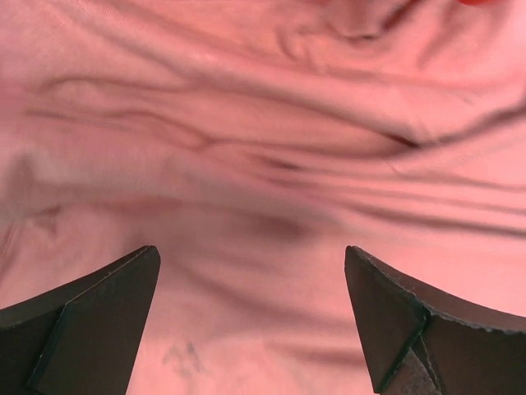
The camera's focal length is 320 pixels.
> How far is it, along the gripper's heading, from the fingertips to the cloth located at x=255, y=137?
Looks like 54 mm.
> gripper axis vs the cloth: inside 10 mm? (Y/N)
N.
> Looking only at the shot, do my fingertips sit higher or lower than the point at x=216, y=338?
In the shot, the fingertips appear higher than the point at x=216, y=338.
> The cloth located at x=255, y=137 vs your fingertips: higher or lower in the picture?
In the picture, the cloth located at x=255, y=137 appears higher than the fingertips.
